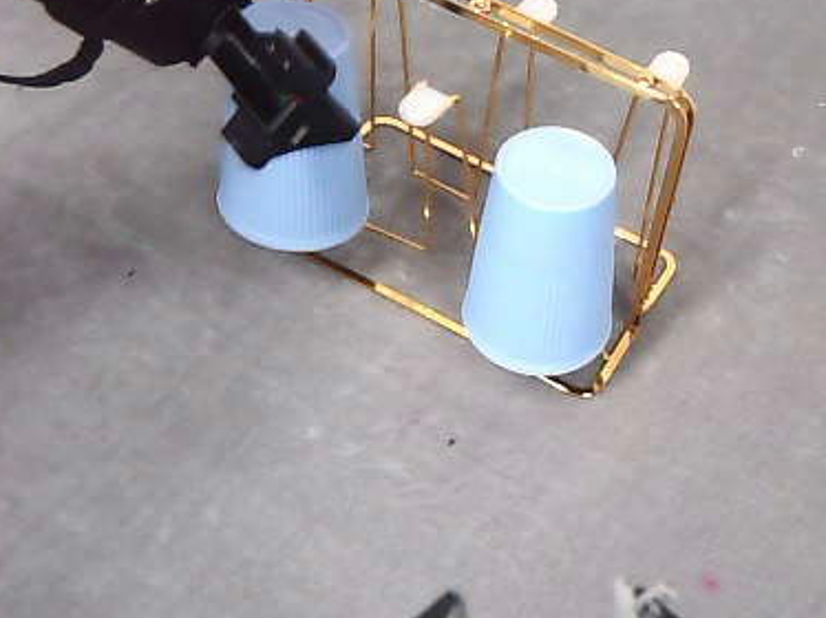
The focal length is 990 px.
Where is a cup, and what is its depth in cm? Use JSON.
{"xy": [535, 314], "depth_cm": 48.8}
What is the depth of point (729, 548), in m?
0.526
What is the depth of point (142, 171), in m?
0.613
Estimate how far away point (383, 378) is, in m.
0.556
